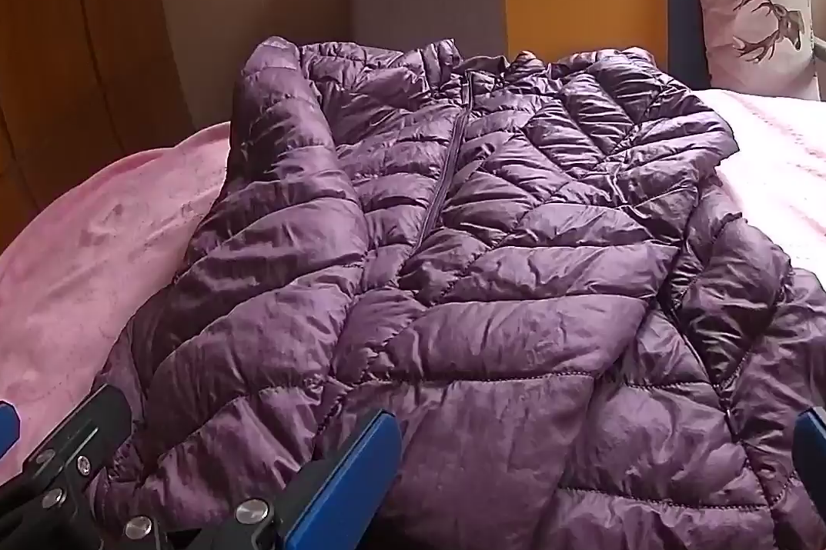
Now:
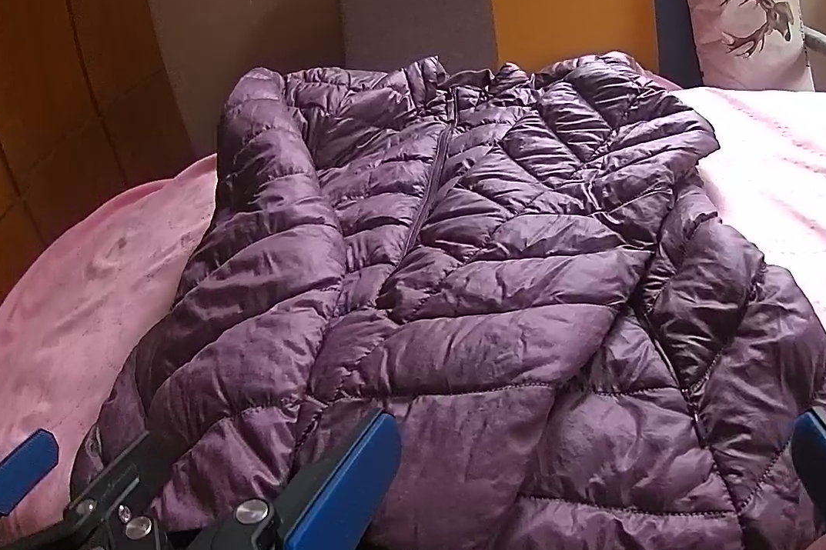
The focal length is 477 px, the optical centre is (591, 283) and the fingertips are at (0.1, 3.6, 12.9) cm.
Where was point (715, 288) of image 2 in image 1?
[745, 287]
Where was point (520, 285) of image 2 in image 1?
[554, 272]
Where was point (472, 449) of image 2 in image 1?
[514, 438]
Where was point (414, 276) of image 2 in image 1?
[441, 258]
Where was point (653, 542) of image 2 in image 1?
[691, 535]
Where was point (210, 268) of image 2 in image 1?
[222, 238]
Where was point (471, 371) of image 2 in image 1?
[510, 358]
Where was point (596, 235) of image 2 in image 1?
[624, 228]
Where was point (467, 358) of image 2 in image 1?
[505, 344]
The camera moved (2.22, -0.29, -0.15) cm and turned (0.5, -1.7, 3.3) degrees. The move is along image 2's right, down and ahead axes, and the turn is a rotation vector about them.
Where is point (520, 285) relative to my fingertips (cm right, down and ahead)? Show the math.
Same point in image 1: (554, 272)
Lens distortion: small
With the camera's turn undone = (554, 272) rotated by (-0.5, 1.7, -3.3) degrees = (568, 278)
Disparity in x = 568 − 520 = 48 px
Pixels from centre = 568 − 591 = -23 px
Depth = (focal length × move right − pixels from centre × move ahead) ÷ disparity = (477 × 2.22 − (-23) × (-0.15)) ÷ 48 = (1058.94 − 3.45) ÷ 48 = 1055.49 ÷ 48 = 22.0 cm
Right of the camera = (x − centre x) × depth ÷ focal length = (520 − 591) × 22.0 ÷ 477 = -3.3 cm
Down from the camera = (y − centre y) × depth ÷ focal length = (285 − 283) × 22.0 ÷ 477 = 0.1 cm
From the fingertips = (right, down, depth) − fingertips = (-3.3, 0.1, 22.0) − (0.1, 3.6, 12.9) = (-3.4, -3.5, 9.1) cm
Is that point where the fingertips would close? no
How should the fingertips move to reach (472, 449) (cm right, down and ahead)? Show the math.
Same point in image 1: (514, 438)
Lens distortion: too large to triangulate
Estimated depth ≈ 15.0 cm
Right of the camera ≈ -4.0 cm
Down from the camera ≈ 5.6 cm
From the fingertips = (right, down, depth) − fingertips = (-4.0, 5.6, 15.0) − (0.1, 3.6, 12.9) = (-4.1, 2.0, 2.1) cm
Is that point where the fingertips would close? no
